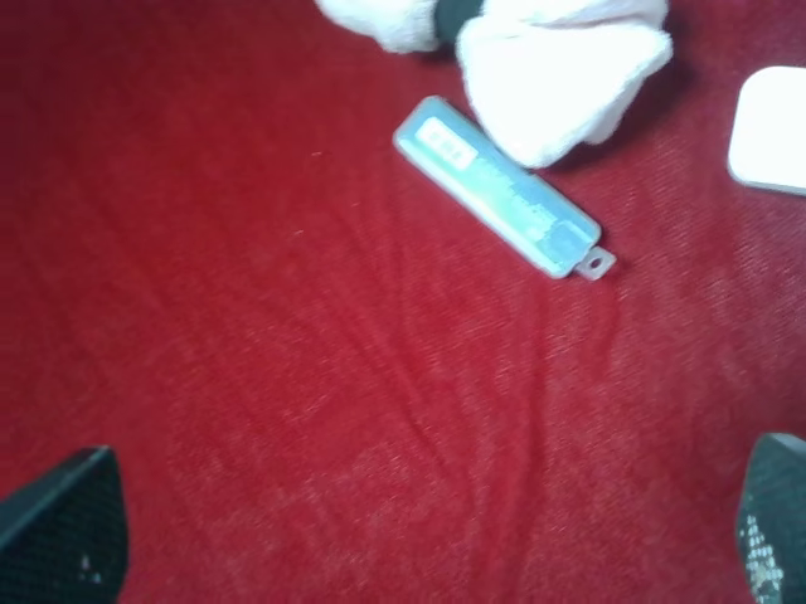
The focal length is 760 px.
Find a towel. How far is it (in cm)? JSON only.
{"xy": [554, 63], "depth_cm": 37.2}
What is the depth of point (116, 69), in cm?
49.1
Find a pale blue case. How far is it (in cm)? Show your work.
Position in the image: (498, 189)
Edges: (411, 114), (603, 276)
Size in the image = √((603 − 411)² + (276 − 114)²) = 251 px
Physical size ≈ 14.3 cm
Distance = focal length × physical size ÷ size in the image = 760 × 14.3 ÷ 251 = 43.3 cm
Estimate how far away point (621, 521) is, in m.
0.399
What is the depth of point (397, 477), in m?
0.425
